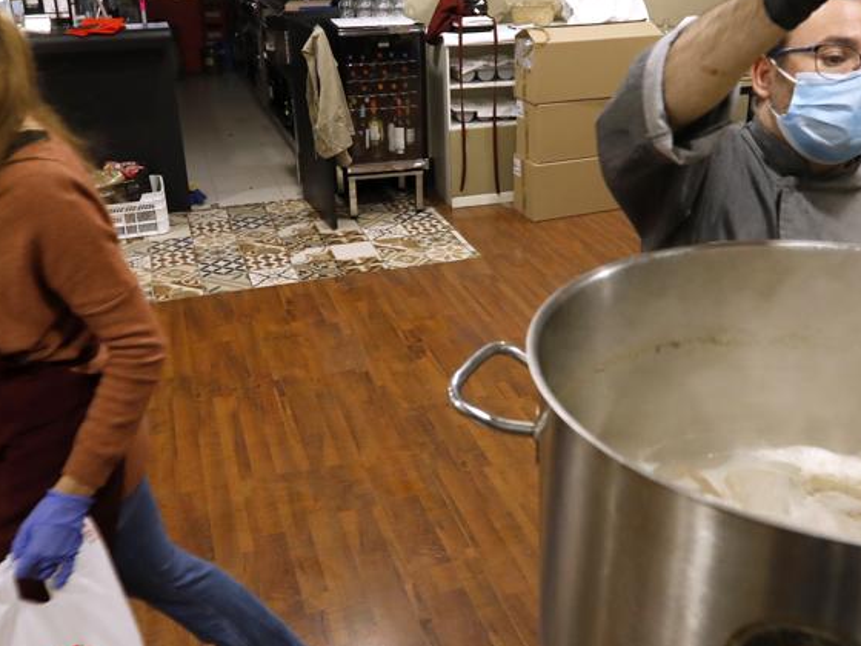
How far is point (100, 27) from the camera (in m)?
4.498
